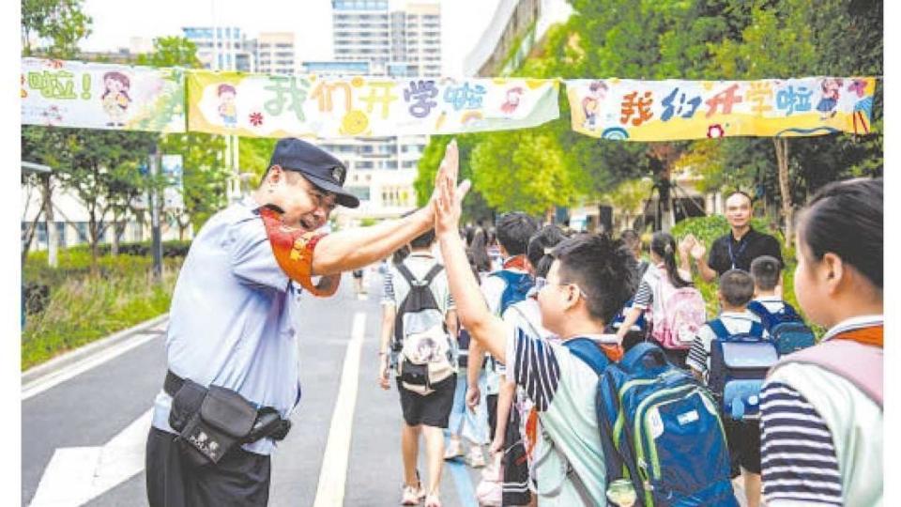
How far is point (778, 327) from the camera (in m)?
4.660
